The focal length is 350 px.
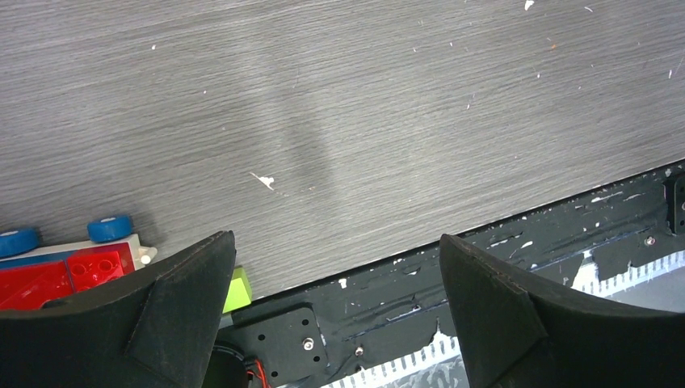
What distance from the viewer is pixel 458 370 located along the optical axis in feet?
1.219

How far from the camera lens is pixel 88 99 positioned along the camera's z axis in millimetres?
250

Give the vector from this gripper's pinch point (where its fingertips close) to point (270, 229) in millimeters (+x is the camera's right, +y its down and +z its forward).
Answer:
(-59, 11, 150)

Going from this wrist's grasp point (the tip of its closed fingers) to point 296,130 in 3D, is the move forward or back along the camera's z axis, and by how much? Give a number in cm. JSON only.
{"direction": "forward", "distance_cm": 13.7}

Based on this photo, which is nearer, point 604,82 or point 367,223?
point 367,223

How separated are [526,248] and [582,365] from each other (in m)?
0.335

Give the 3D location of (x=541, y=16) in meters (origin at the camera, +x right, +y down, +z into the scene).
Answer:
(0.180, -0.162, 0.312)

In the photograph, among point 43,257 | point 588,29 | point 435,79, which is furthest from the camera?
point 588,29

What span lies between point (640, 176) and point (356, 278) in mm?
331

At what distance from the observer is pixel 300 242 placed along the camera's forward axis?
1.009ft

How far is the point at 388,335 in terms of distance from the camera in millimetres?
343

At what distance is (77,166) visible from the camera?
0.257m

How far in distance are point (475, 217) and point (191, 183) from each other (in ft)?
0.855

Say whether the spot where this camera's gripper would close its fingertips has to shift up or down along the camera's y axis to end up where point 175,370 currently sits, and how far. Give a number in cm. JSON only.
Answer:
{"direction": "down", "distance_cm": 3.0}

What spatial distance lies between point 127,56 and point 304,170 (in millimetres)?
154

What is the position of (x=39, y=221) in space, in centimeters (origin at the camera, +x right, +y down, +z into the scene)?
(-22.7, 1.9, 25.9)

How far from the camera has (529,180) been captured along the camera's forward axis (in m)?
0.346

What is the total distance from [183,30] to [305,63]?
0.092 m

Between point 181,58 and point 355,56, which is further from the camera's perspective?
point 355,56

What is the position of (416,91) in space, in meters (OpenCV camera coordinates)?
(0.064, -0.090, 0.302)

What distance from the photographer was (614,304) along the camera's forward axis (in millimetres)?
69

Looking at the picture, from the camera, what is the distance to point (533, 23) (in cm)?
31.2

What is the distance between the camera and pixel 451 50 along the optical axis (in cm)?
30.0

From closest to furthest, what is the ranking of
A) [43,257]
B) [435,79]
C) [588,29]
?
[43,257] < [435,79] < [588,29]

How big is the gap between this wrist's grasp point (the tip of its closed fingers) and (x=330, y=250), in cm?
16.9

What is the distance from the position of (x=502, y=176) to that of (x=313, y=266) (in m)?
0.200

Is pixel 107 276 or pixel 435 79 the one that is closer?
pixel 107 276
